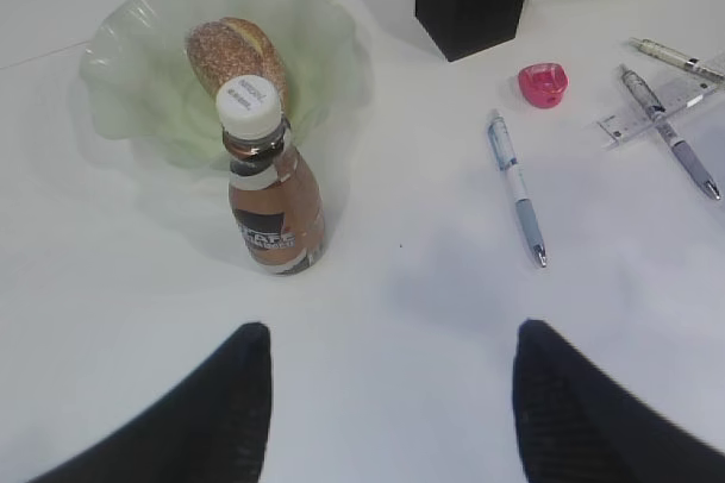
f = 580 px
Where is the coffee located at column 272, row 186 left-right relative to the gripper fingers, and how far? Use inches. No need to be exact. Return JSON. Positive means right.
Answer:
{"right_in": -3}
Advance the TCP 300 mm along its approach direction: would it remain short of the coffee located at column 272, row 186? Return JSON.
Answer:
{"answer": false}
